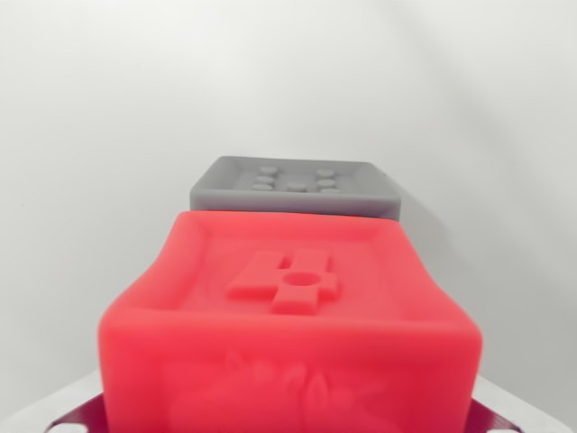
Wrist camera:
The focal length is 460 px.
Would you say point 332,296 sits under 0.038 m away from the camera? no
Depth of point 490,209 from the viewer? It's 0.170 m away.
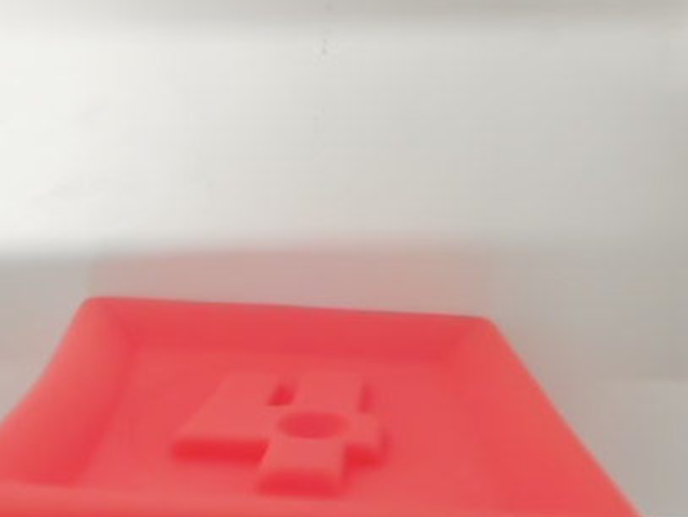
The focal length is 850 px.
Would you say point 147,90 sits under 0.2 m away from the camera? yes
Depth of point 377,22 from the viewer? It's 0.102 m away.
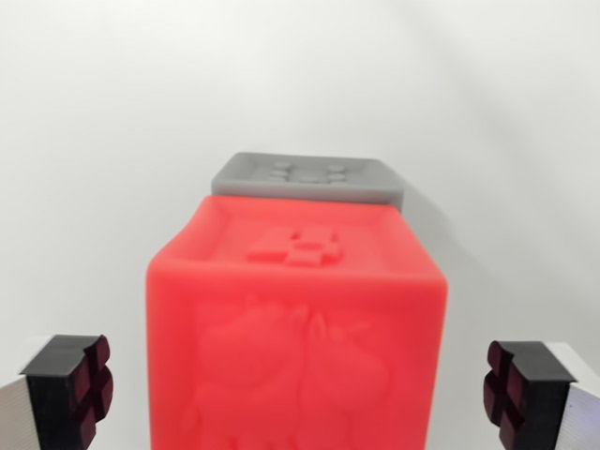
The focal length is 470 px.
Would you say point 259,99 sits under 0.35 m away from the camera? yes
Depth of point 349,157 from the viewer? It's 0.181 m away.
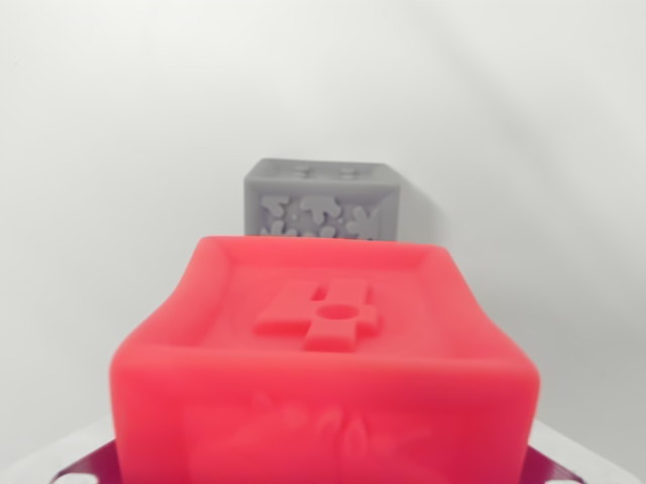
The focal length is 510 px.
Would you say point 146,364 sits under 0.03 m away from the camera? no
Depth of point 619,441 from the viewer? It's 0.265 m away.
